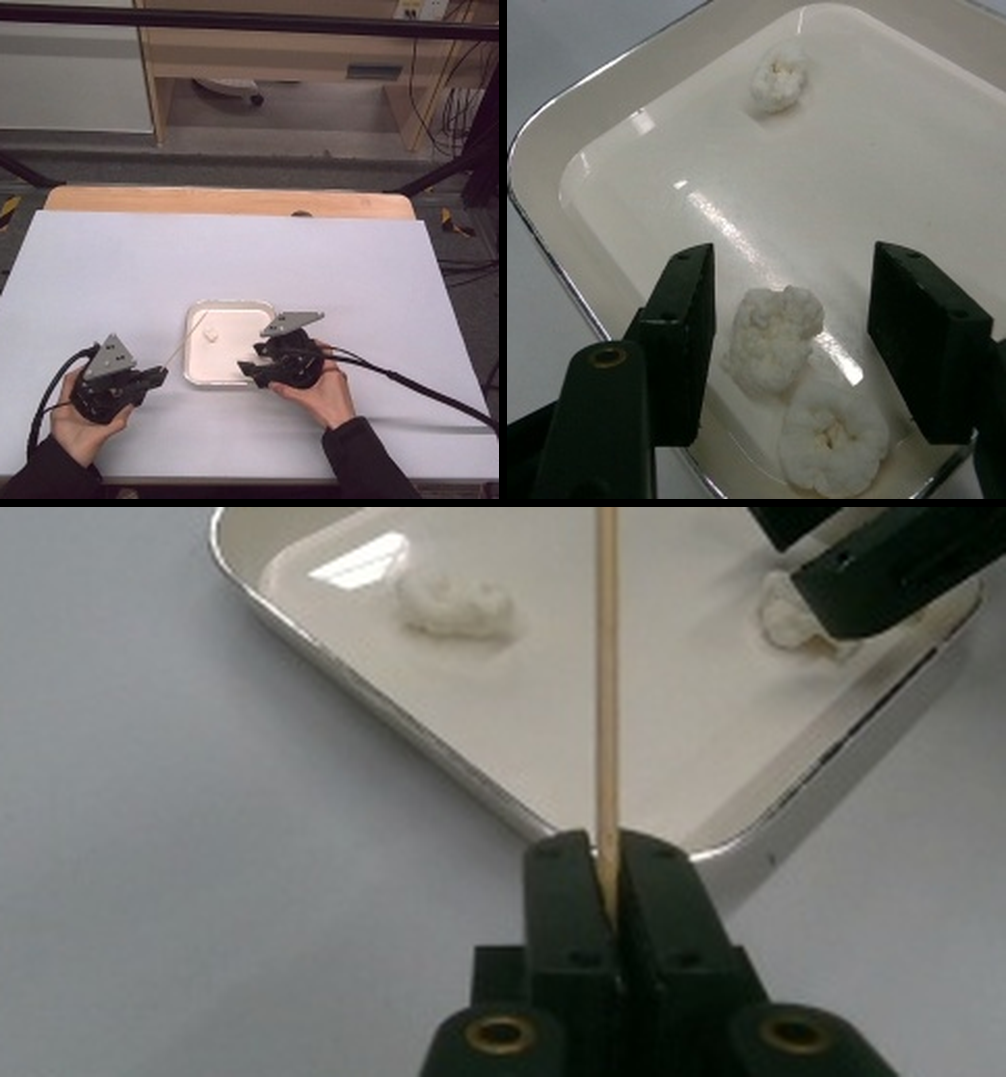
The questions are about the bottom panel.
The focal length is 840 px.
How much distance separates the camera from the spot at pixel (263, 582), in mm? Roughly 214 millimeters
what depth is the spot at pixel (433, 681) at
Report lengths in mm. Roughly 197 millimeters
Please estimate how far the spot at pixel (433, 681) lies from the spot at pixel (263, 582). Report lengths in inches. Roughly 2.1 inches
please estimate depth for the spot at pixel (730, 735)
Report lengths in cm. Roughly 19.3 centimeters
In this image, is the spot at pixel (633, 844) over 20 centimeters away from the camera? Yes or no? No
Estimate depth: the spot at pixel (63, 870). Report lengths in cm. Roughly 16.2 centimeters
